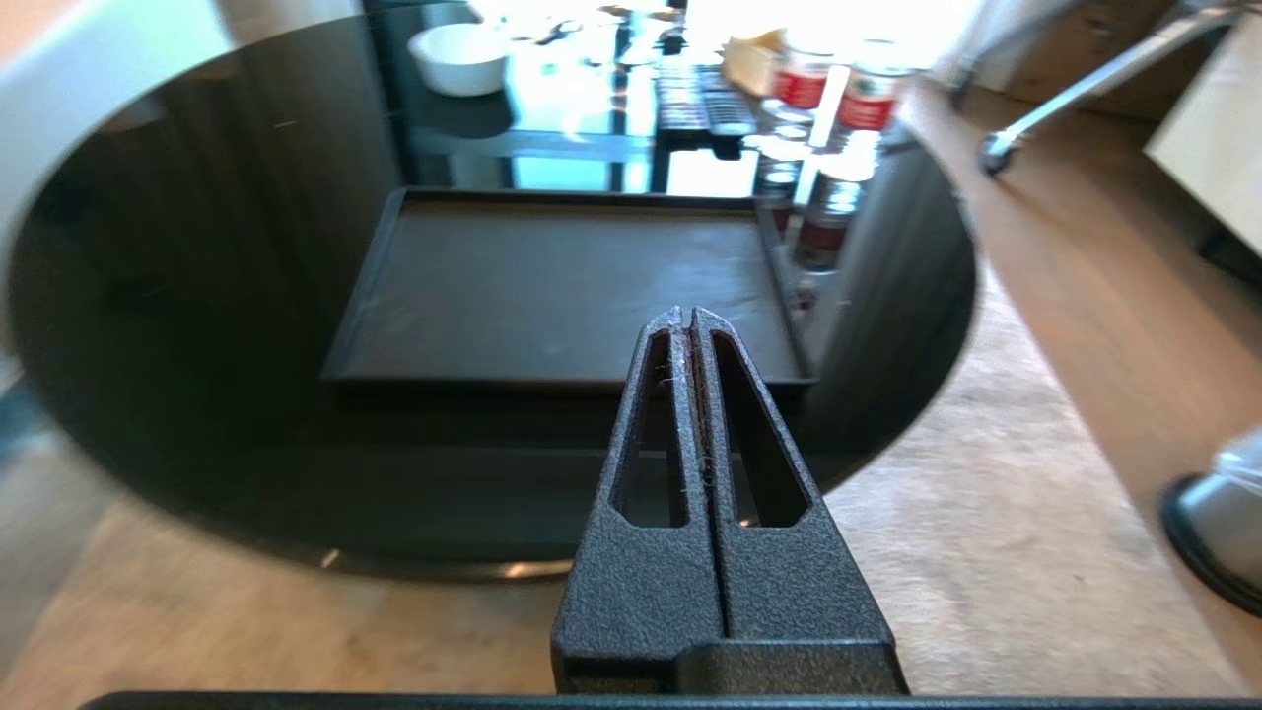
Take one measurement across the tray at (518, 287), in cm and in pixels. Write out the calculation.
Real size ≈ 37.2 cm
Edge pixels: (356, 284), (782, 293)
Apparent size = √((782 − 356)² + (293 − 284)²) = 426 px
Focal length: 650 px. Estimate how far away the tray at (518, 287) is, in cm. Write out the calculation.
Distance from the camera = focal length × real size ÷ apparent size = 650 × 37.2 ÷ 426 = 56.8 cm
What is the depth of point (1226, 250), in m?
1.413
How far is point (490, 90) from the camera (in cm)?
81.2
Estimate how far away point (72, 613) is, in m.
0.789
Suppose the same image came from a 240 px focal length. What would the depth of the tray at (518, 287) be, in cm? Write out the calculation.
Distance from the camera = focal length × real size ÷ apparent size = 240 × 37.2 ÷ 426 = 21.0 cm
